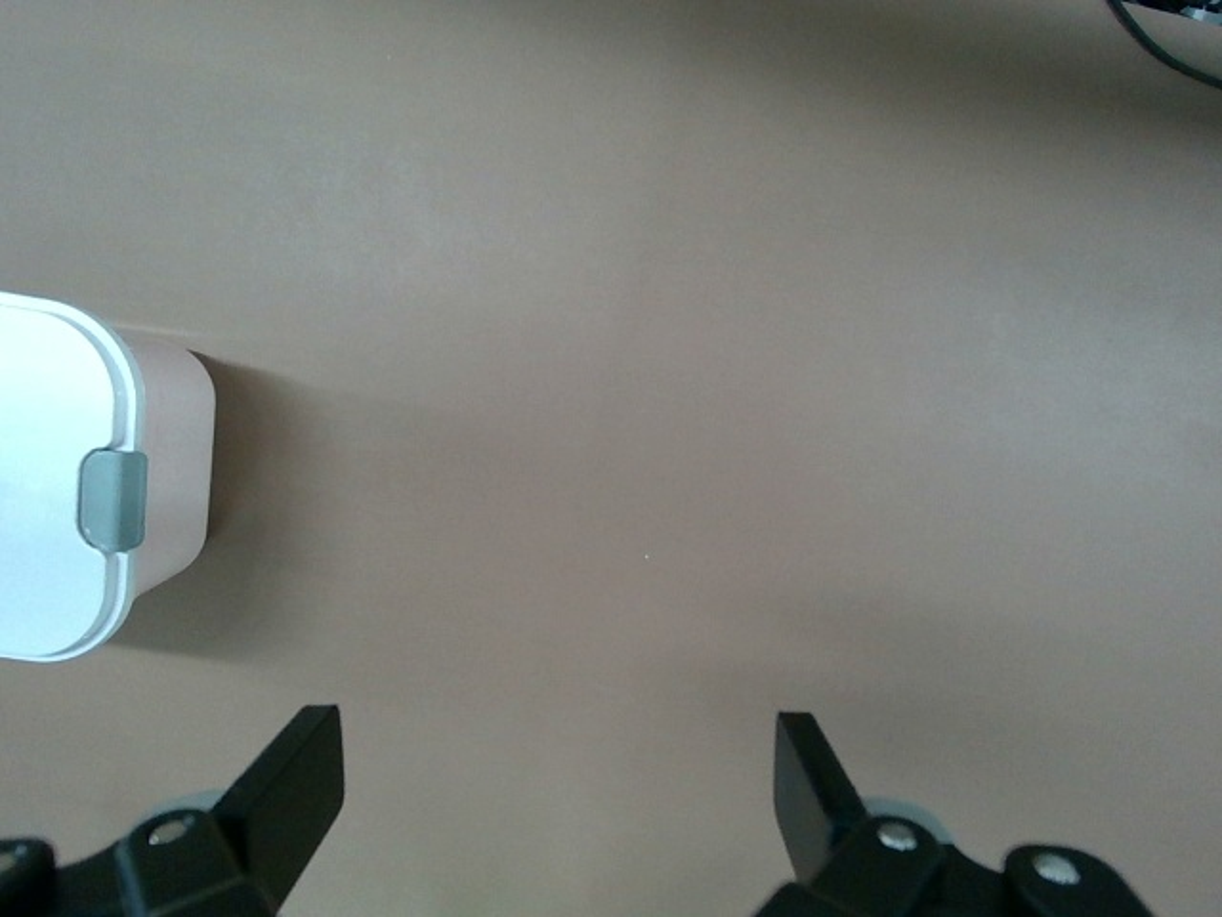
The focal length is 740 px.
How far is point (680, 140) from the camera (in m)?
0.579
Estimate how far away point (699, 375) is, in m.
0.599
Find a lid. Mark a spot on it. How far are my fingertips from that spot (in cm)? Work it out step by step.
Where the fingertips would meet: at (567, 730), depth ≈ 16.4 cm
Lid: at (73, 467), depth ≈ 46.8 cm
Ahead = object depth - fingertip depth = 46.8 - 16.4 = 30.4 cm
Right of the fingertips ≈ -33.6 cm
Down from the fingertips ≈ -5.6 cm
Distance = √(ahead² + right² + down²) = √(30.4² + (-33.6)² + (-5.6)²) = 45.7 cm
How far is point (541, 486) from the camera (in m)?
0.613
